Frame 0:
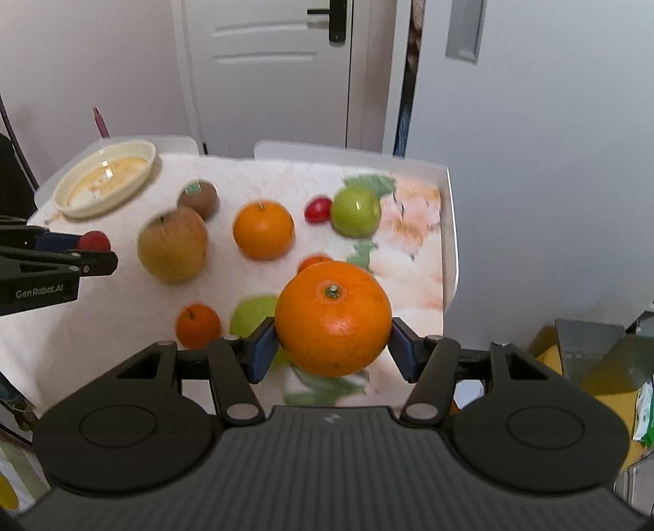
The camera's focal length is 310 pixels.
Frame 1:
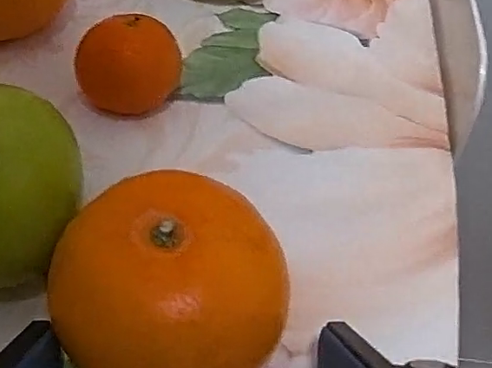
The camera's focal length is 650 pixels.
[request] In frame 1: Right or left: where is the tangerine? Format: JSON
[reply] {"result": "left"}
